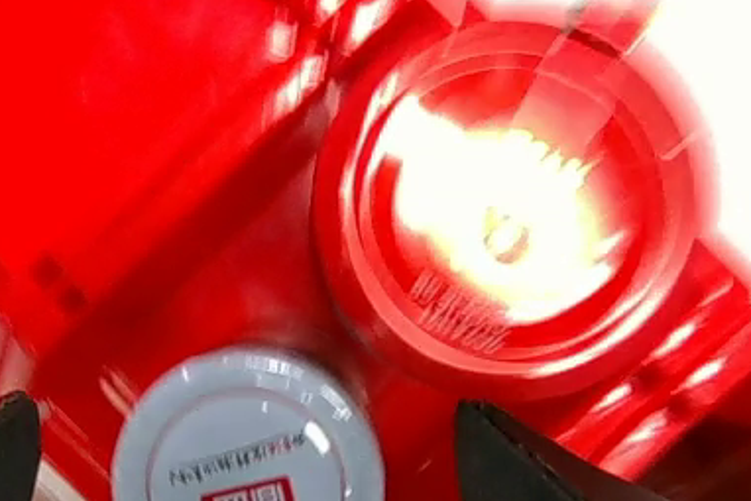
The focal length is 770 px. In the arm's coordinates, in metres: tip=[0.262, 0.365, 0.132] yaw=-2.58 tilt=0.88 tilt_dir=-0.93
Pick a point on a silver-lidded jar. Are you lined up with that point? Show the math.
Silver-lidded jar: at (248, 484)
Where the gripper would land if lowered straight down: (256, 403)
Error right in the picture ~ -0.002 m
Error up in the picture ~ -0.018 m
Picture right, in the arm's axes = (cos(yaw), sin(yaw)) = (cos(-2.58), sin(-2.58)) = (-0.846, -0.533)
Picture up, in the arm's axes = (-sin(yaw), cos(yaw)) = (0.533, -0.846)
Move = error right * picture right + error up * picture up = -0.002 * (-0.846, -0.533) + (-0.018) * (0.533, -0.846) = (-0.008, 0.016) m
Goal = tip + move = (0.262, 0.365) + (-0.008, 0.016) = (0.254, 0.381) m
Length of the move = sqrt((-0.008)**2 + 0.016**2) = 0.018 m
Lined up (within 0.02 m)? 0.018 < 0.02, so yes
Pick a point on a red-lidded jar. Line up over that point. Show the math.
Red-lidded jar: at (508, 209)
Where the gripper would land if lowered straight down: (256, 403)
Error right in the picture ~ 0.045 m
Error up in the picture ~ 0.036 m
Picture right, in the arm's axes = (cos(yaw), sin(yaw)) = (cos(-2.58), sin(-2.58)) = (-0.846, -0.533)
Picture up, in the arm's axes = (-sin(yaw), cos(yaw)) = (0.533, -0.846)
Move = error right * picture right + error up * picture up = 0.045 * (-0.846, -0.533) + 0.036 * (0.533, -0.846) = (-0.019, -0.054) m
Goal = tip + move = (0.262, 0.365) + (-0.019, -0.054) = (0.243, 0.311) m
Length of the move = sqrt((-0.019)**2 + (-0.054)**2) = 0.057 m
Lined up before moving (within 0.02 m)? 0.057 >= 0.02, so no
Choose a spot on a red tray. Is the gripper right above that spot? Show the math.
Red tray: at (42, 61)
Where the gripper would land if lowered straight down: (256, 403)
Error right in the picture ~ -0.085 m
Error up in the picture ~ 0.105 m
Picture right, in the arm's axes = (cos(yaw), sin(yaw)) = (cos(-2.58), sin(-2.58)) = (-0.846, -0.533)
Picture up, in the arm's axes = (-sin(yaw), cos(yaw)) = (0.533, -0.846)
Move = error right * picture right + error up * picture up = -0.085 * (-0.846, -0.533) + 0.105 * (0.533, -0.846) = (0.128, -0.044) m
Goal = tip + move = (0.262, 0.365) + (0.128, -0.044) = (0.390, 0.321) m
Length of the move = sqrt(0.128**2 + (-0.044)**2) = 0.135 m
Lined up (within 0.02 m)? 0.135 >= 0.02, so no
